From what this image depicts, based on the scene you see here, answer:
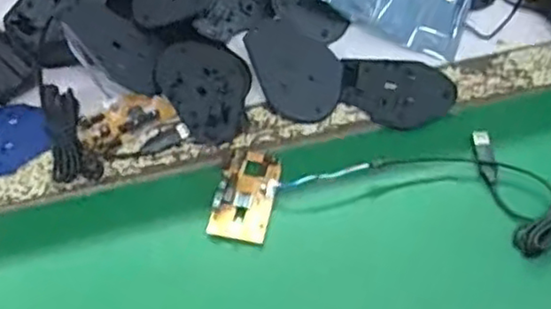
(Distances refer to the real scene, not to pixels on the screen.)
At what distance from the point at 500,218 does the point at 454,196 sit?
38mm

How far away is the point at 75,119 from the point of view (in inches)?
23.16

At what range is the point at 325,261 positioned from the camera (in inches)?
20.18

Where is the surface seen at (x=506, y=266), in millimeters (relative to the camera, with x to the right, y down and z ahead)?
(174, 84, 505)

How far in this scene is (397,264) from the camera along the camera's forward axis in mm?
505

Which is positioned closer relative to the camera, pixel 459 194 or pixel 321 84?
pixel 459 194

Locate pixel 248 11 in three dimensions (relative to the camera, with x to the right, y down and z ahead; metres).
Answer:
(-0.026, -0.140, 0.657)

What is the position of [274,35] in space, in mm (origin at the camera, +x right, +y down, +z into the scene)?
(-1, -110, 622)

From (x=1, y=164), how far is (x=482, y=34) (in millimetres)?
455

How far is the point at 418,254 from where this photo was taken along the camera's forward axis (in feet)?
1.67

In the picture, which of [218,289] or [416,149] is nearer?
[218,289]

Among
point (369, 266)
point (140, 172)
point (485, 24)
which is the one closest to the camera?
point (369, 266)

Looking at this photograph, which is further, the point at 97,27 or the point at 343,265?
the point at 97,27

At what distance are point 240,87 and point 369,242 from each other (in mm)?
187

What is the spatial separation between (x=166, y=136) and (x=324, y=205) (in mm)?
150

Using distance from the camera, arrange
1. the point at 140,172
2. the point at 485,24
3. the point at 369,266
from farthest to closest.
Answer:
the point at 485,24 > the point at 140,172 > the point at 369,266

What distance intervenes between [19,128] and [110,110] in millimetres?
81

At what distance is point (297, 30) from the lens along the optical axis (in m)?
0.64

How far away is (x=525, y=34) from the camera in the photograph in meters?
0.64

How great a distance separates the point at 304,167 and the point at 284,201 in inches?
1.44

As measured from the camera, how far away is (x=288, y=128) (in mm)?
583

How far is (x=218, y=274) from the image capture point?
1.704 feet

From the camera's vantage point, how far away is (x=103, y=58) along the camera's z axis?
0.61 meters
